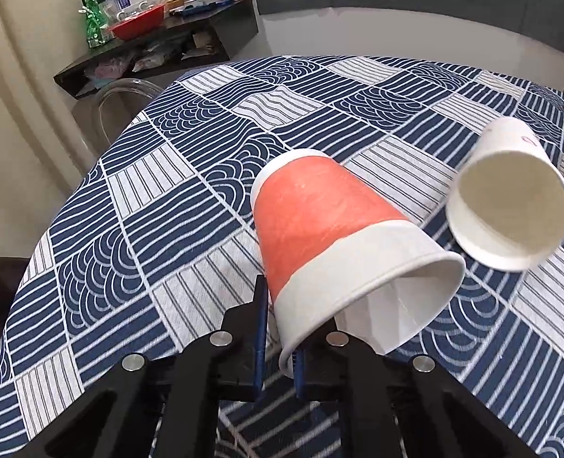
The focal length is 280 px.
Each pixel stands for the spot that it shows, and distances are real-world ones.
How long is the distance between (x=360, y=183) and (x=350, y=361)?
74 mm

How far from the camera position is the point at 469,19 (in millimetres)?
557

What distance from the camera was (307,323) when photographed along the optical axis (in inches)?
2.88

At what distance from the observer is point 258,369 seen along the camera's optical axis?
0.072 meters

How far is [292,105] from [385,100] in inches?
3.89

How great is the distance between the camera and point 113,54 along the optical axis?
59.9 cm

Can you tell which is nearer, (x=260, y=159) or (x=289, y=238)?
(x=289, y=238)

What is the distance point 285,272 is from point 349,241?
23 mm

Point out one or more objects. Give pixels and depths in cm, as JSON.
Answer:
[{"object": "orange paper cup", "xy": [319, 227], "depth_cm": 9.4}, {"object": "shelf", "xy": [158, 39], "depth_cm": 57.0}]

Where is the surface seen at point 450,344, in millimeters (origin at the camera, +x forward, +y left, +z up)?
(115, -84, -58)

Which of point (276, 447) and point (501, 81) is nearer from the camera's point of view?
point (276, 447)

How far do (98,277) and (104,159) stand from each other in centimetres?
15.7

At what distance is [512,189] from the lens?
4.34 inches

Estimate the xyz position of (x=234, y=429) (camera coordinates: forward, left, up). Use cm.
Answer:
(10.5, 2.1, -9.3)

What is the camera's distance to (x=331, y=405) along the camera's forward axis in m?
0.108

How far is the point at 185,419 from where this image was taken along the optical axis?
0.160 ft

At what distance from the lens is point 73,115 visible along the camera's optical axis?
2.396ft

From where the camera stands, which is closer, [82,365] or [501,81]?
[82,365]
